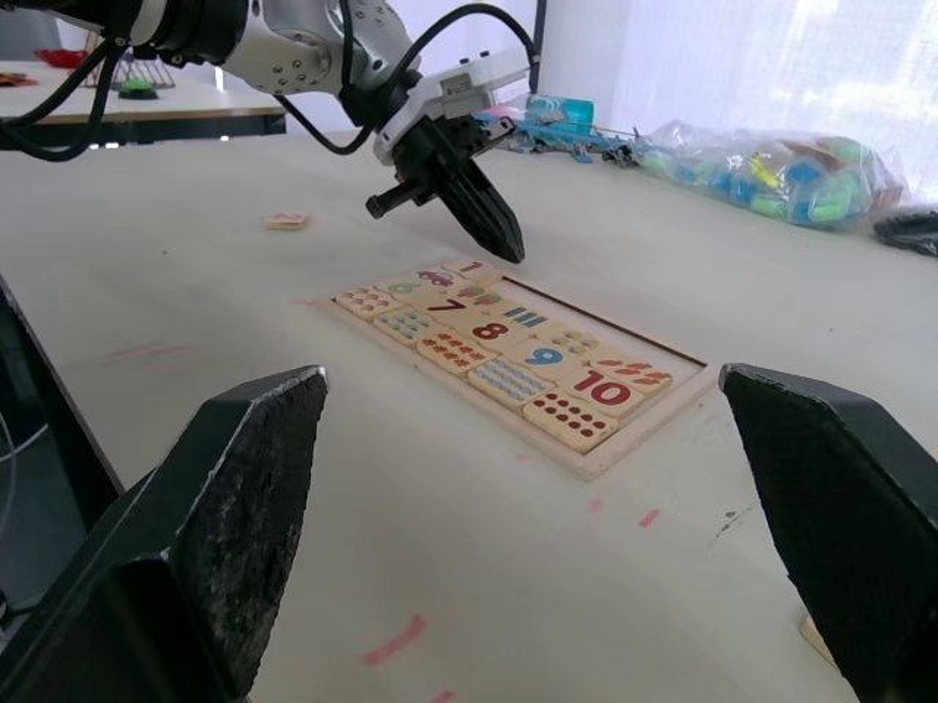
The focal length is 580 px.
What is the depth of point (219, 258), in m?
0.395
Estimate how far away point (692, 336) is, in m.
0.338
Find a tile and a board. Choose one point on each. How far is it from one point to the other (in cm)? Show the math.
Tile: at (567, 418), depth: about 25.3 cm
Board: at (567, 380), depth: about 28.0 cm
Difference in the image plane: about 1.6 cm
Depth difference = 28.0 - 25.3 = 2.7 cm
Total distance = sqrt(difference in the image plane^2 + depth difference^2) = sqrt(1.6^2 + 2.7^2) = 3.1 cm
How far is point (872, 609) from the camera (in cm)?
6.5
